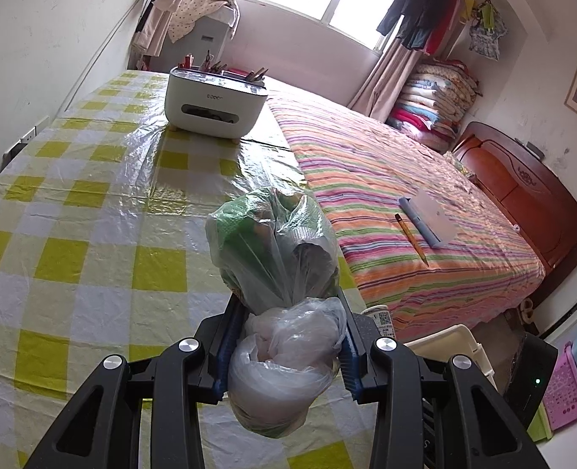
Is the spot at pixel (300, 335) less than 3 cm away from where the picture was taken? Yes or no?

no

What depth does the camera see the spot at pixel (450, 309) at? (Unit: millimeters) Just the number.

598

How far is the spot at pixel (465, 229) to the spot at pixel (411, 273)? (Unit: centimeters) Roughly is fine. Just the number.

51

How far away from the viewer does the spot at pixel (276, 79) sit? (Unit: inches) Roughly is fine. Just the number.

93

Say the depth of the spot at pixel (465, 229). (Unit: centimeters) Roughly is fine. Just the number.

74

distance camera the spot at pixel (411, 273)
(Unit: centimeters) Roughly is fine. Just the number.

42

